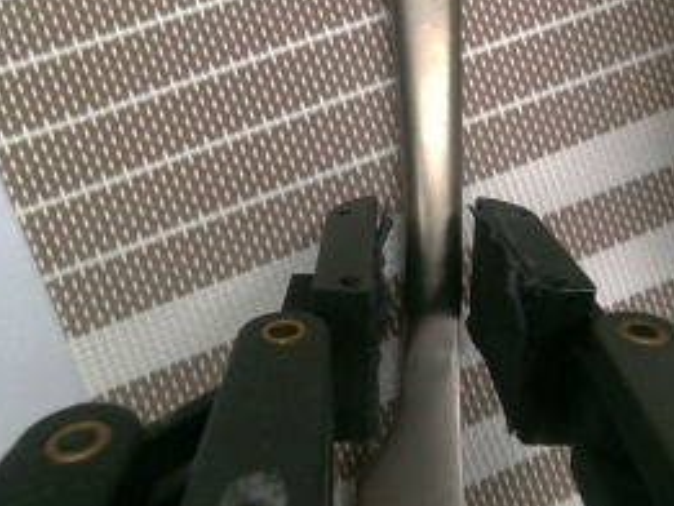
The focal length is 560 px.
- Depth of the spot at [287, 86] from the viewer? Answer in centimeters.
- 10.9 centimeters
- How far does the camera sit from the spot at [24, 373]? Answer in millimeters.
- 107 millimeters
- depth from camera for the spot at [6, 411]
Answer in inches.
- 4.2 inches
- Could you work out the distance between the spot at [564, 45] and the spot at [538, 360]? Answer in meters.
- 0.072 meters
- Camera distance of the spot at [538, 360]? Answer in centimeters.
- 7.3 centimeters
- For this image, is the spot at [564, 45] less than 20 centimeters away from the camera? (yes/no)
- yes
